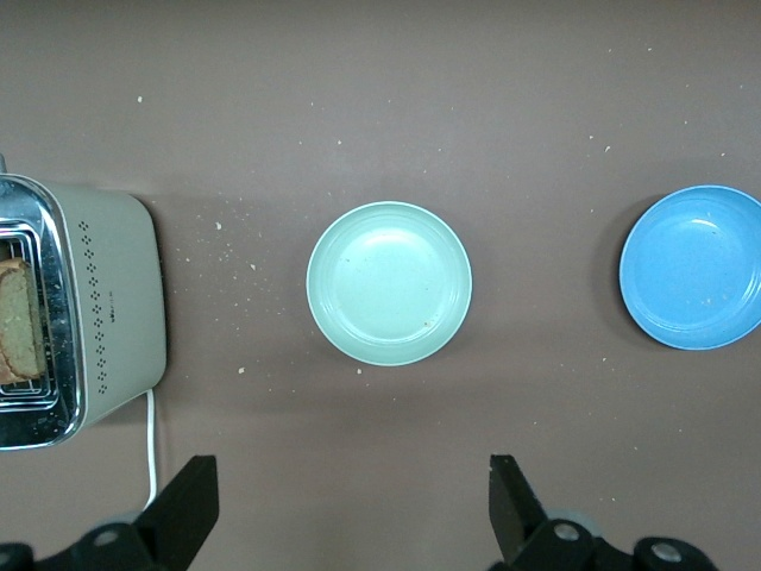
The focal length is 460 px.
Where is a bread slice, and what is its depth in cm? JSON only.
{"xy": [21, 351], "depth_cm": 39.0}
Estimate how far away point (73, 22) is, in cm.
54.5
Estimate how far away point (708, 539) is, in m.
0.61
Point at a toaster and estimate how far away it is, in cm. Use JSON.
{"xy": [86, 240], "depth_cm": 42.8}
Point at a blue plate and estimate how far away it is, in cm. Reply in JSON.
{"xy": [691, 258], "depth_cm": 56.0}
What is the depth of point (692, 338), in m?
0.56
